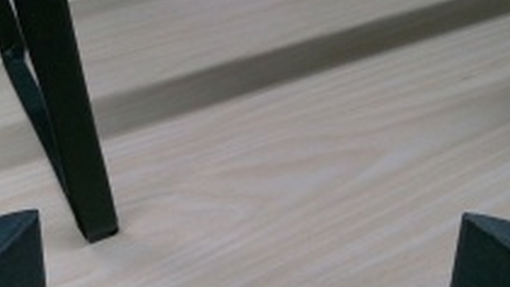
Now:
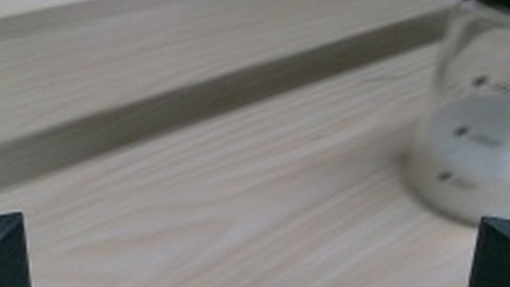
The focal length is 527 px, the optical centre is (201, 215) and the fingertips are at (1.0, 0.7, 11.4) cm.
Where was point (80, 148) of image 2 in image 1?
[225, 88]
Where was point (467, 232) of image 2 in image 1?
out of view
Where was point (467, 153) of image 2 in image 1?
out of view
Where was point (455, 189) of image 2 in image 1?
out of view
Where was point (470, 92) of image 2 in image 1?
out of view
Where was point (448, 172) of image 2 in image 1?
out of view
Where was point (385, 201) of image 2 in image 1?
out of view
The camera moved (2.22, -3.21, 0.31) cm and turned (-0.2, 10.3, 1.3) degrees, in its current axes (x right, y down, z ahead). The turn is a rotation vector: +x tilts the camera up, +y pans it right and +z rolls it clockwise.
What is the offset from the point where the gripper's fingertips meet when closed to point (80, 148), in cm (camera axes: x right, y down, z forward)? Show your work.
In image 1: (225, 88)
Lens distortion: small
With the camera's turn undone = (225, 88) rotated by (0.2, -10.3, -1.3) degrees = (127, 86)
Shift in y = 86 − 148 = -62 px
Pixels from centre = 86 − 215 = -129 px
Depth = (focal length × move down − pixels from centre × move ahead) ÷ shift = (527 × (-3.21) − (-129) × 0.31) ÷ (-62) = (-1691.67 − (-39.99)) ÷ (-62) = -1651.68 ÷ (-62) = 26.6 cm
Right of the camera = (x − centre x) × depth ÷ focal length = (80 − 201) × 26.6 ÷ 527 = -6.1 cm
Down from the camera = (y − centre y) × depth ÷ focal length = (148 − 215) × 26.6 ÷ 527 = -3.4 cm
Offset = (right, down, depth) − fingertips = (-6.1, -3.4, 26.6) − (1.0, 0.7, 11.4) = (-7.1, -4.1, 15.2) cm
Would closing now pinch that exact spot? no
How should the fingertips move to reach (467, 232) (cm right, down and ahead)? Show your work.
In image 1: out of view, so can't triangulate
Depth ≈ 22.7 cm
Right of the camera ≈ 11.6 cm
Down from the camera ≈ 0.8 cm
Offset = (right, down, depth) − fingertips = (11.6, 0.8, 22.7) − (1.0, 0.7, 11.4) = (10.6, 0.1, 11.3) cm
Would closing now pinch that exact spot? no
